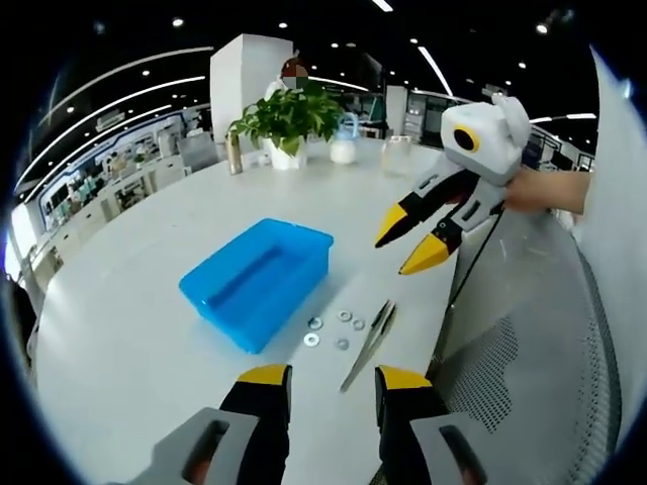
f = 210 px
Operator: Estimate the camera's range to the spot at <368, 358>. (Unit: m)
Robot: It's 0.199 m away.
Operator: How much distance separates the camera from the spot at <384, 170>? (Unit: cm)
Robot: Estimated at 65.7 cm.
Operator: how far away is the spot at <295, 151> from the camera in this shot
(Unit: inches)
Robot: It's about 23.7 in away.
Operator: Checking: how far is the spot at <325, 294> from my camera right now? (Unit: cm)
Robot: Around 26.4 cm.
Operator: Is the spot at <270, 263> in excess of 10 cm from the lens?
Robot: yes
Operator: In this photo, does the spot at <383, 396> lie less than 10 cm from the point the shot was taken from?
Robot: yes
